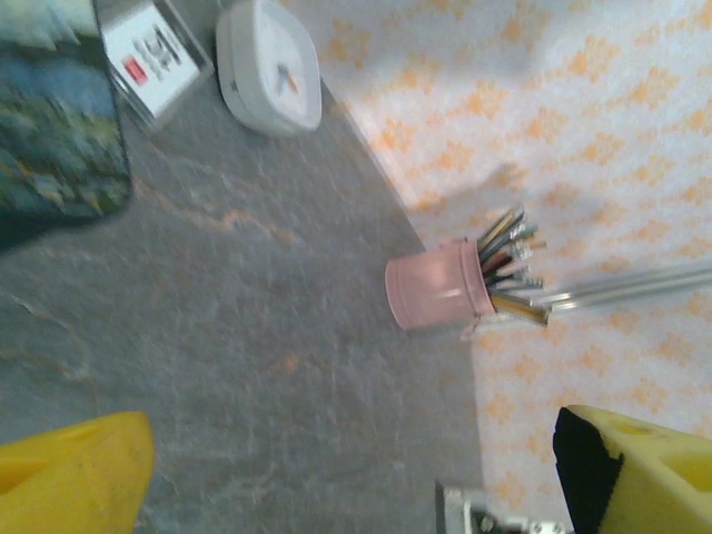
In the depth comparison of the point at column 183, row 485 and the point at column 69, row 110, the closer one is the point at column 69, row 110.
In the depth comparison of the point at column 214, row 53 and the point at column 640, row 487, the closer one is the point at column 640, row 487.
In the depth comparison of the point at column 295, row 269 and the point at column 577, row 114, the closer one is the point at column 295, row 269.
